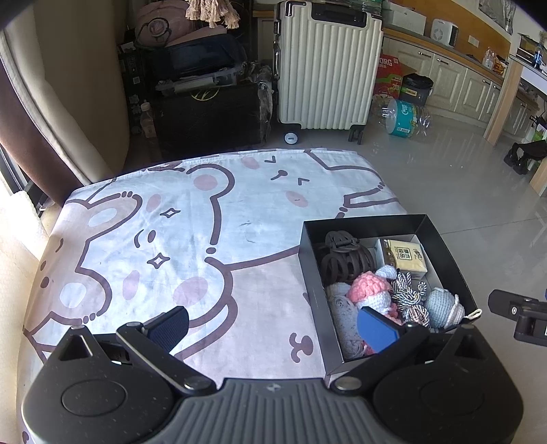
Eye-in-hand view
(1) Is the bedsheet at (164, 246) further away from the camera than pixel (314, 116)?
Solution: No.
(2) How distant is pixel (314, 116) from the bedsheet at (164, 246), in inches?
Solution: About 28.6 in.
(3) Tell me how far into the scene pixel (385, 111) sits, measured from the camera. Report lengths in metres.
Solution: Pixel (385, 111) sits about 0.943 m away.
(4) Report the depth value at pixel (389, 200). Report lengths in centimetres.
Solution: The camera is 44.8 cm from pixel (389, 200).
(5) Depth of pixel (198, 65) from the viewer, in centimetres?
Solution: 66.3 cm, roughly.
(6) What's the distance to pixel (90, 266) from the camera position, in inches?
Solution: Pixel (90, 266) sits about 13.5 in away.
